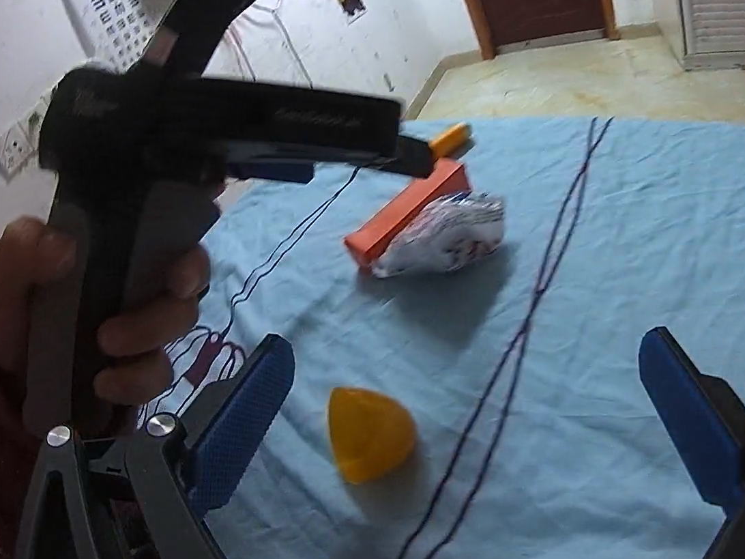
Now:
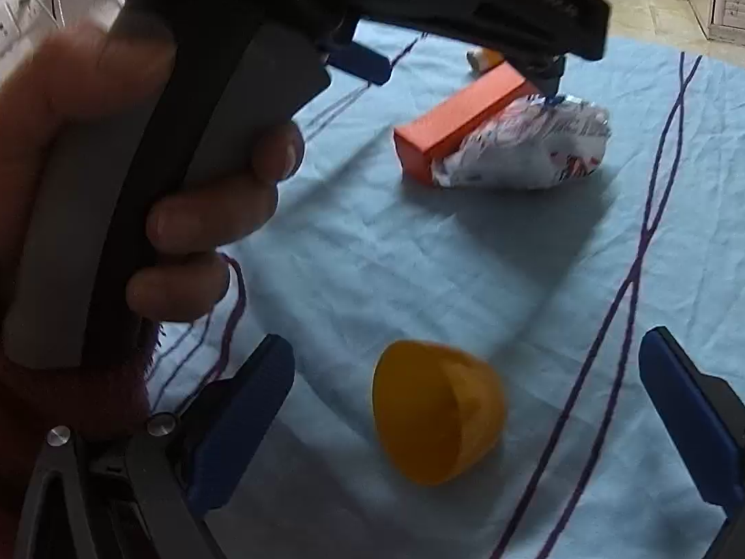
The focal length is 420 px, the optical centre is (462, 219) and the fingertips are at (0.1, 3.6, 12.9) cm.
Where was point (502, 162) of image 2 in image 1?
[413, 257]
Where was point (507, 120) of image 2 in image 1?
[415, 223]
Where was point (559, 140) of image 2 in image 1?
[454, 233]
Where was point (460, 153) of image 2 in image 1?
[387, 252]
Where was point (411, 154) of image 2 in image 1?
[357, 255]
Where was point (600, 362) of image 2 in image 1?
[493, 397]
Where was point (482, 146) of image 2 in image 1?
[397, 246]
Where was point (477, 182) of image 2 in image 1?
[404, 272]
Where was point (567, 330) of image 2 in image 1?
[469, 375]
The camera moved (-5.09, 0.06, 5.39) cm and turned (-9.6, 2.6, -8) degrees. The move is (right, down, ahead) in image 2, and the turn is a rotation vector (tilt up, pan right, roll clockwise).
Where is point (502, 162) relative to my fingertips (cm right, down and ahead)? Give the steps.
Match in image 1: (413, 257)
Lens distortion: small
Without the rotation = (413, 257) rotated by (9.6, -2.6, 8) degrees = (394, 178)
Disparity in x = 394 - 502 = -108 px
Pixels from centre = 394 - 462 = -68 px
Depth = (focal length × move right - pixels from centre × move ahead) / disparity = (420 × (-5.09) - (-68) × 5.39) / (-108) = (-2137.8 - (-366.52)) / (-108) = -1771.28 / (-108) = 16.4 cm
Right of the camera = (x - centre x) × depth / focal length = (502 - 462) × 16.4 / 420 = 1.6 cm
Down from the camera = (y - centre y) × depth / focal length = (162 - 219) × 16.4 / 420 = -2.2 cm
Offset = (right, down, depth) - fingertips = (1.6, -2.2, 16.4) - (0.1, 3.6, 12.9) = (1.5, -5.8, 3.5) cm
Would the fingertips close on that exact spot? no
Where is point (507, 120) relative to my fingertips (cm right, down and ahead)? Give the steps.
Match in image 1: (415, 223)
Lens distortion: small
Without the rotation = (415, 223) rotated by (9.6, -2.6, 8) degrees = (400, 144)
Disparity in x = 400 - 507 = -107 px
Pixels from centre = 400 - 462 = -62 px
Depth = (focal length × move right - pixels from centre × move ahead) / disparity = (420 × (-5.09) - (-62) × 5.39) / (-107) = (-2137.8 - (-334.18)) / (-107) = -1803.62 / (-107) = 16.9 cm
Right of the camera = (x - centre x) × depth / focal length = (507 - 462) × 16.9 / 420 = 1.8 cm
Down from the camera = (y - centre y) × depth / focal length = (120 - 219) × 16.9 / 420 = -4.0 cm
Offset = (right, down, depth) - fingertips = (1.8, -4.0, 16.9) - (0.1, 3.6, 12.9) = (1.7, -7.6, 4.0) cm
Would the fingertips close on that exact spot? no
